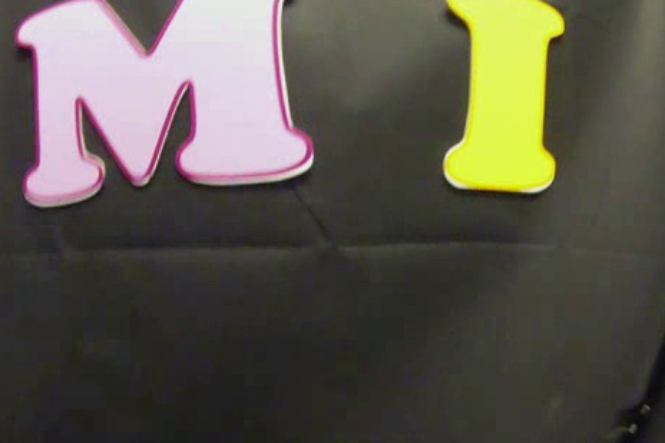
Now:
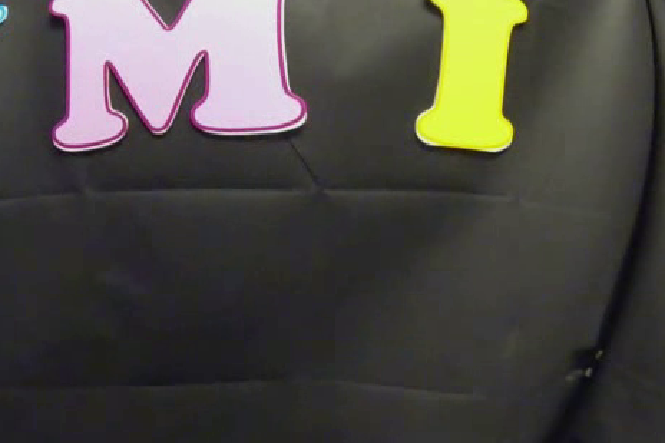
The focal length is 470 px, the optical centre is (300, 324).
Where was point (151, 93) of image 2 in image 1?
[129, 134]
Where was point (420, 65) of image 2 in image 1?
[445, 89]
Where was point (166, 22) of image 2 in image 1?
[145, 47]
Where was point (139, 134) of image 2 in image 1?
[118, 183]
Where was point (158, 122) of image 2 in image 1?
[139, 169]
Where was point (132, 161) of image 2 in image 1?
[113, 215]
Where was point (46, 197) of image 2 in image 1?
[22, 255]
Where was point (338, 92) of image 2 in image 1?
[351, 126]
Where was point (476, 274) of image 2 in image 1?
[515, 335]
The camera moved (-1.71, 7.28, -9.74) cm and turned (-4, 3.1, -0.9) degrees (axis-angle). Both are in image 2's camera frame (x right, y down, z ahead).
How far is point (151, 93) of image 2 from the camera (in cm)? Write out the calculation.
In image 1: (129, 134)
Lens distortion: too large to triangulate
Depth by eye ≈ 56.4 cm
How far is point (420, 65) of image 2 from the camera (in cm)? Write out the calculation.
In image 1: (445, 89)
Lens distortion: too large to triangulate
Depth by eye ≈ 57.9 cm
